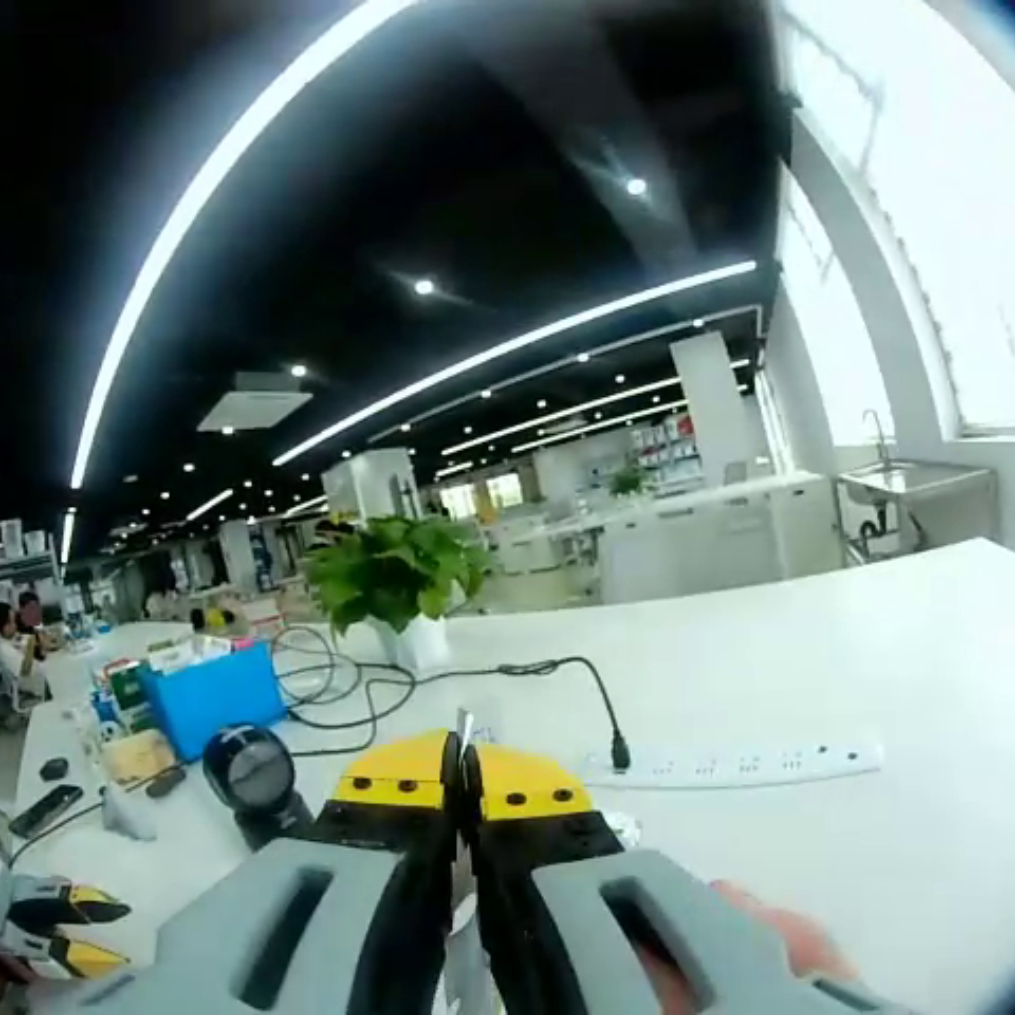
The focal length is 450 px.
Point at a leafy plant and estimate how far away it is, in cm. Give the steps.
Location: (394, 569)
Opposite edges: (325, 611), (459, 539)
Size in the image = √((459 - 325)² + (611 - 539)²) = 152 px
True size ≈ 28.3 cm
Depth = focal length × true size / size in the image = 450 × 28.3 / 152 = 83.8 cm
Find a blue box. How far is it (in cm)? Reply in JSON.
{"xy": [218, 692], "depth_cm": 59.6}
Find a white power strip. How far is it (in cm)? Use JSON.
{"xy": [821, 760], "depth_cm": 26.8}
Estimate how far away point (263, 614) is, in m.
1.256
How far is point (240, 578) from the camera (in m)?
4.717
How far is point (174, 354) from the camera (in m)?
2.769
